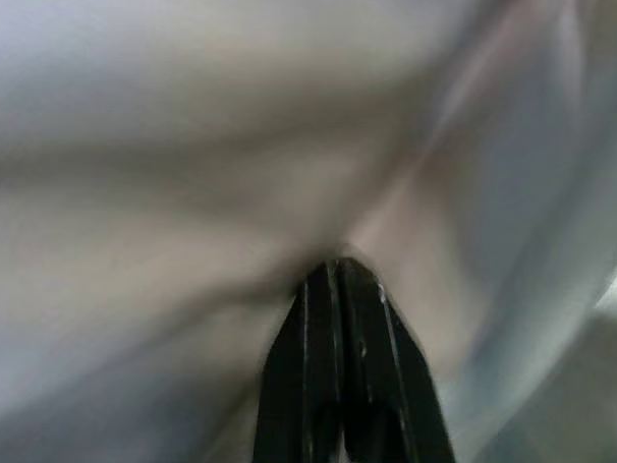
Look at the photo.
Q: I want to know how far the point at 321,388 is from the camera. Tell me briefly.
A: 2.7 in, roughly.
Q: Please estimate how far the point at 327,267 lies from the point at 321,388. Tell me briefly.
A: Close to 0.9 in.
Q: What's the depth to the point at 360,367? Tell me briefly.
A: I'd say 2.7 in.
Q: From where this photo was taken, how far away is the point at 272,372? Tell me briefly.
A: Estimated at 2.8 in.
Q: The point at 327,358 is less than 1 in from camera, true?
A: No
Q: I want to know how far the point at 393,417 is from the camera. Tell me briefly.
A: Somewhere near 2.5 in.
